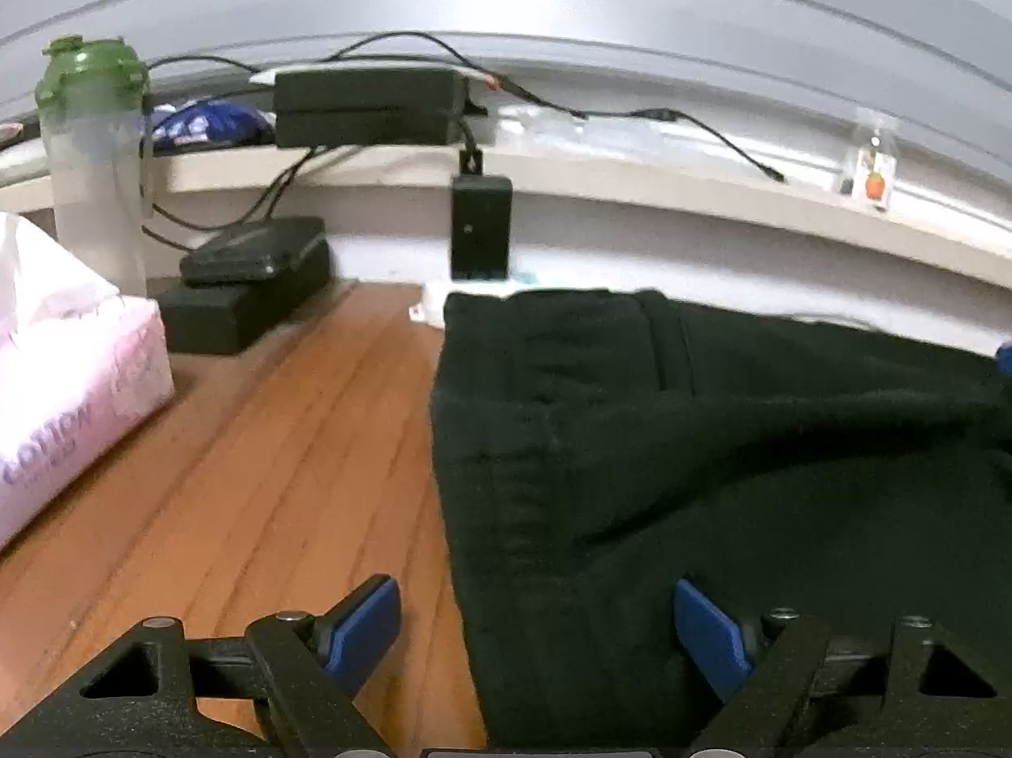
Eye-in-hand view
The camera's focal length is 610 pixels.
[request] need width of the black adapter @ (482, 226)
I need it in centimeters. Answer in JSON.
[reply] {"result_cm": 3.9}
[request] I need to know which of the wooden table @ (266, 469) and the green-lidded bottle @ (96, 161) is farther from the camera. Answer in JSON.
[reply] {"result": "green-lidded bottle"}
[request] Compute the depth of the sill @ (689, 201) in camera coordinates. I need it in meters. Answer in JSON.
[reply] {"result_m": 0.395}
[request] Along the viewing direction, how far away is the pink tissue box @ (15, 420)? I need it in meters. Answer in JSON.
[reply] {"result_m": 0.168}
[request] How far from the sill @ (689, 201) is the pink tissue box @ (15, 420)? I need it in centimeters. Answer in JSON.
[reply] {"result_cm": 41.3}
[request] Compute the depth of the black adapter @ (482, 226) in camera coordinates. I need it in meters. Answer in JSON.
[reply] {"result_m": 0.368}
